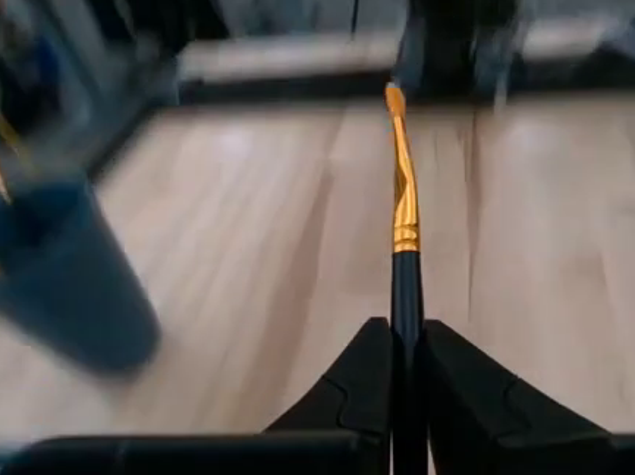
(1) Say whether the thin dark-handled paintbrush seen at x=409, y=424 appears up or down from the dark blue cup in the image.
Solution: Down.
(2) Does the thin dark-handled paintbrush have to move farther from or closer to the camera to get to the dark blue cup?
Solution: Farther.
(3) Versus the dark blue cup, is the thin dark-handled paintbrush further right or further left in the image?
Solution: Right.
